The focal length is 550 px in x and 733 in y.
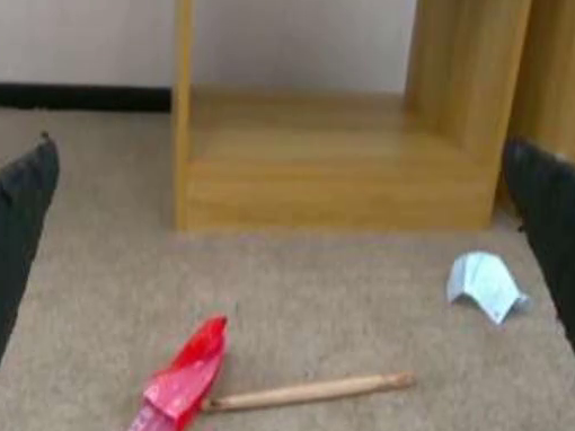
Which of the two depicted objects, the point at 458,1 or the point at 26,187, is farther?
the point at 458,1

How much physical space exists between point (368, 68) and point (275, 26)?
26.0 centimetres

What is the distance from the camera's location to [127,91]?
1.291 m

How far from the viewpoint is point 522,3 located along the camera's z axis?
927 millimetres

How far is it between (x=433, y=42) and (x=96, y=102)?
79.5 centimetres

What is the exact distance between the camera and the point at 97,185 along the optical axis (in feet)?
3.274

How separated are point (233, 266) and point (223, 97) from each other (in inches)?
16.69

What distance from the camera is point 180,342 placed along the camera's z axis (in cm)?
70.5

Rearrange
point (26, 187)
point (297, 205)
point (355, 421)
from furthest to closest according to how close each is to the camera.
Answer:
point (297, 205) > point (355, 421) > point (26, 187)

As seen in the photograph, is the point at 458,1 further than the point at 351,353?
Yes

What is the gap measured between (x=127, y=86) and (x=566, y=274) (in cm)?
128.7

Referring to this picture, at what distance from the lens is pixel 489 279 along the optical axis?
0.846 meters

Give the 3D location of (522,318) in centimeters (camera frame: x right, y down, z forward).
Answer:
(34.6, 11.3, 84.5)

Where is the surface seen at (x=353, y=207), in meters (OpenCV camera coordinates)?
(0.114, -0.013, 0.979)

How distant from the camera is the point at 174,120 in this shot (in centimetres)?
94.8

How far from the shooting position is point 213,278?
820 millimetres

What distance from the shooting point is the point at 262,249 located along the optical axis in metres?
0.897

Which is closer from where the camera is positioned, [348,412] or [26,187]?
[26,187]

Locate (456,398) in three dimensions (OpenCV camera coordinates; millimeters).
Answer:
(204, 167, 697)

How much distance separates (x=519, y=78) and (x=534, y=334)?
1.387ft

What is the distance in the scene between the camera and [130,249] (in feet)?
2.788

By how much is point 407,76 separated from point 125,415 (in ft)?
3.137

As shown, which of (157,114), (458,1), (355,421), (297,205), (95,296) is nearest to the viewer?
(355,421)
